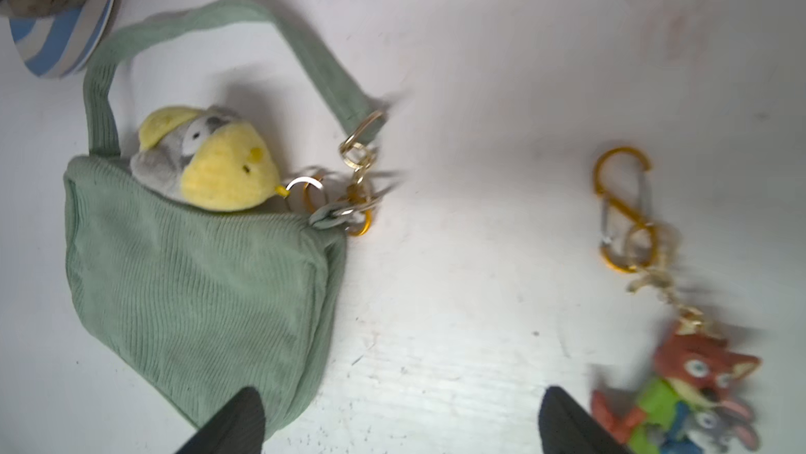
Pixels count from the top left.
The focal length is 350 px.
From the camera's view, to which side is the gripper displaced from the fox figurine keychain, left or right?

left

If your gaze crosses the photo side to side and lands on the orange S-shaped carabiner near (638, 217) earlier than the grey-and-yellow plush charm, which edge is it heading toward, right or left?

left

Which side of the fox figurine keychain is the inner side, facing the grey-and-yellow plush charm, in the image, right or left?

left

Should a hand pushing the orange S-shaped carabiner toward the gripper rest on its left side, camera's view?

no

